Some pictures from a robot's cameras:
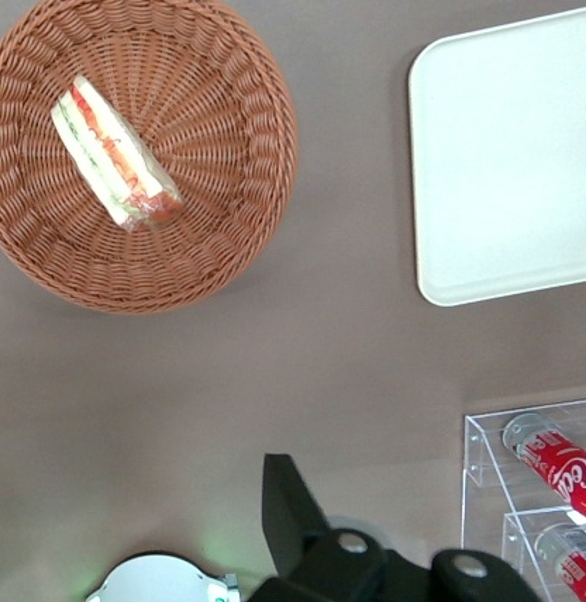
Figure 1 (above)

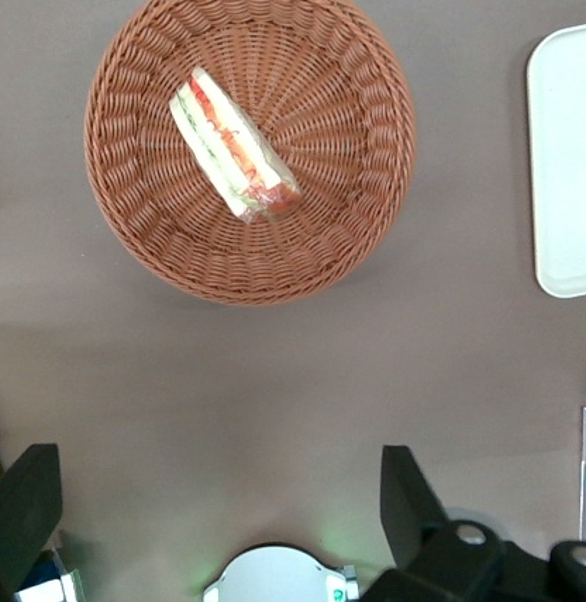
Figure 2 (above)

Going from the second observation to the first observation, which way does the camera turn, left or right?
Right.

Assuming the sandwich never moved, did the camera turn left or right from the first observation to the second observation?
Left.

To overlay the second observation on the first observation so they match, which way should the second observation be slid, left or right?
Left.

